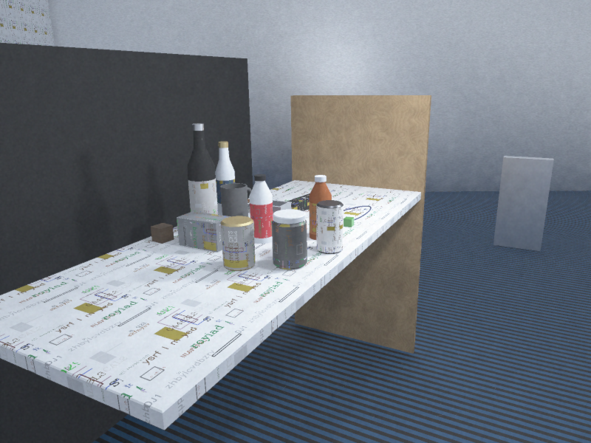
In this image, the depth of the bottle at <202, 176> is roughly 1.25 meters.
In this image, the depth of the point at <237, 229> is roughly 1.01 meters.
In this image, the depth of the block at <162, 232> is roughly 1.22 meters.
